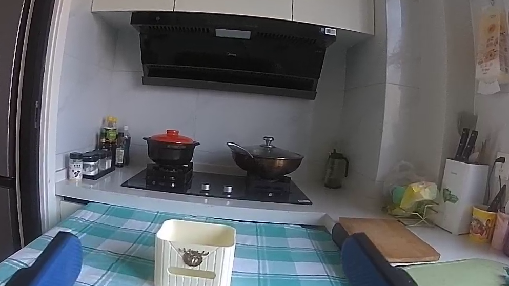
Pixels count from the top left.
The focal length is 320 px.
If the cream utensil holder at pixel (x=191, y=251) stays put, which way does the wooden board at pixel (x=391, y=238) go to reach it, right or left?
Left
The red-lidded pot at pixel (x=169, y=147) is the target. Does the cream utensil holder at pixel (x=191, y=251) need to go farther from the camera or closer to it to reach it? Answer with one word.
Farther
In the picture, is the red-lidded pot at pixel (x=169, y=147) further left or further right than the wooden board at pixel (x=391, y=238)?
Left
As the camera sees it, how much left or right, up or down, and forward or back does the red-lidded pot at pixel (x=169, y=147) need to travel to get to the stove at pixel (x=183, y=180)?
5.8 cm to the right, 13.7 cm down and 1.6 cm forward
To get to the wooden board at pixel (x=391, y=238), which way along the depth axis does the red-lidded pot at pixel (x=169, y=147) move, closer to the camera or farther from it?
Closer
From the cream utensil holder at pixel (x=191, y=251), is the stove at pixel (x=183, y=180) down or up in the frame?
Up
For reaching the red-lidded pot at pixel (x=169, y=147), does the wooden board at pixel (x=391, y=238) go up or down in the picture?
Up
